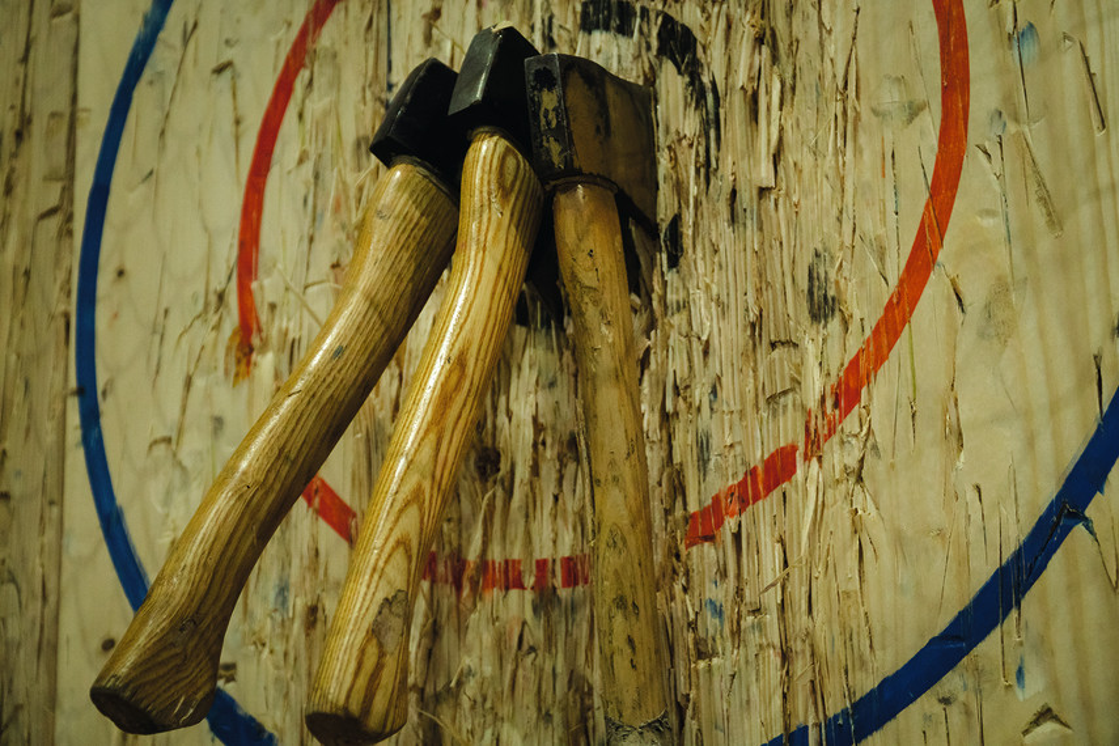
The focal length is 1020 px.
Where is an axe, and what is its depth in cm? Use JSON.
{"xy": [437, 403], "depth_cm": 48.5}
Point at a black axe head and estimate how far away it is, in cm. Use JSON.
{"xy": [423, 124], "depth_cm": 56.8}
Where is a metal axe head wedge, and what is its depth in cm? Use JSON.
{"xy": [593, 130], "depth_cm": 55.0}
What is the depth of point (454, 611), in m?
0.621
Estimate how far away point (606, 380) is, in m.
0.527
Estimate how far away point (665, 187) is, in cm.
62.0
